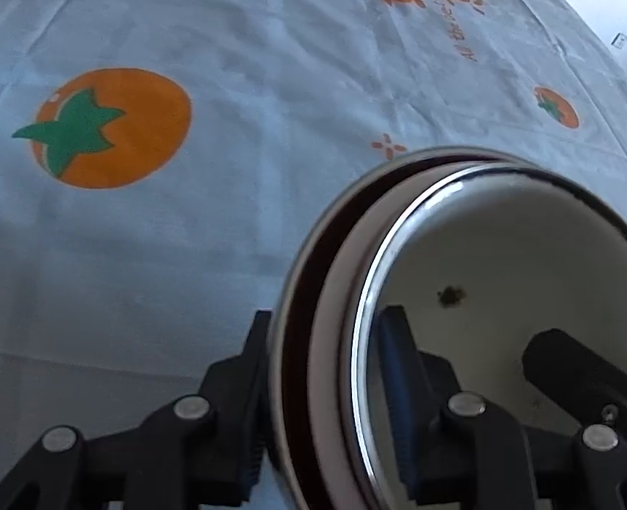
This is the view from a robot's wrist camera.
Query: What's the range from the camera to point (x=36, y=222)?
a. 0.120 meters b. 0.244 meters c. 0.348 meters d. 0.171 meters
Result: d
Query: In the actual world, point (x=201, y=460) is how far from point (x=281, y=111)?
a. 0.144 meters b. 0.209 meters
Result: b
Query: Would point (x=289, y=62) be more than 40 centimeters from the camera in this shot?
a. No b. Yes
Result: a
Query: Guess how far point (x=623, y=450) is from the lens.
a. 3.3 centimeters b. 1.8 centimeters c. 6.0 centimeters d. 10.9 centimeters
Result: c
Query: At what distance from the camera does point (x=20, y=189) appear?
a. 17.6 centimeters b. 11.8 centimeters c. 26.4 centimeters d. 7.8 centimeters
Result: a
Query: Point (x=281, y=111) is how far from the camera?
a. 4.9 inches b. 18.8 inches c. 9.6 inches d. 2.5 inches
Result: c
